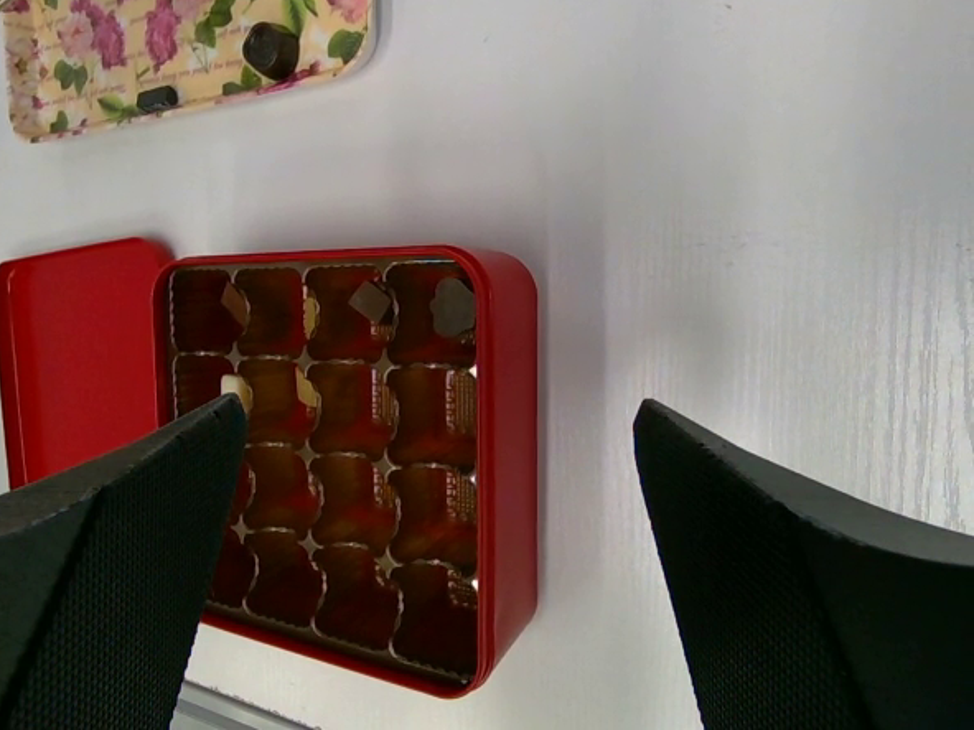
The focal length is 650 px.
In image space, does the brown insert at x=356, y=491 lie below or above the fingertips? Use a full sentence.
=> In the camera image, the brown insert at x=356, y=491 is below the fingertips.
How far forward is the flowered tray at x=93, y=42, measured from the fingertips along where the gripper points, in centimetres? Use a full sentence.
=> The forward offset of the flowered tray at x=93, y=42 from the gripper's fingertips along the gripper's pointing direction is 32.3 cm.
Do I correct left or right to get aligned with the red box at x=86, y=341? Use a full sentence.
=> With respect to the fingers, the red box at x=86, y=341 is located on the left.
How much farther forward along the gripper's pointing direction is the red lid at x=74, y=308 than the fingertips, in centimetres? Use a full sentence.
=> The remaining forward travel before the fingers are even with the red lid at x=74, y=308 is 21.3 cm.
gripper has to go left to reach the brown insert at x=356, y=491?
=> Yes
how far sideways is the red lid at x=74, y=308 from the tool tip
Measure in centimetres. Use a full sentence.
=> The side offset from the fingertips to the red lid at x=74, y=308 works out to 25.6 cm to the left.
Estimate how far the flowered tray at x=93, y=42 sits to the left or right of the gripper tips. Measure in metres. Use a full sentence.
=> To line the gripper up with the flowered tray at x=93, y=42, it needs to move 0.227 m to the left.
